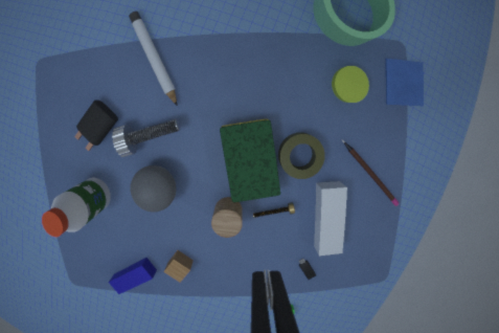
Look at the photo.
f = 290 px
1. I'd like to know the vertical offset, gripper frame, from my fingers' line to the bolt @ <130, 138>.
4.7 centimetres up
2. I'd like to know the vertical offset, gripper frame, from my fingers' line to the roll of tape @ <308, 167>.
1.0 centimetres up
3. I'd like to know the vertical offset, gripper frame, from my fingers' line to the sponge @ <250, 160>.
2.0 centimetres up
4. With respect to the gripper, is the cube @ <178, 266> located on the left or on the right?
left
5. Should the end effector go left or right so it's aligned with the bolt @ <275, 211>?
right
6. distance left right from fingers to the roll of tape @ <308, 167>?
6.9 centimetres right
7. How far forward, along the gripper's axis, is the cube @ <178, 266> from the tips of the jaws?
about 21.3 centimetres
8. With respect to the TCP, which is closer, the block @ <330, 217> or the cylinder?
the cylinder
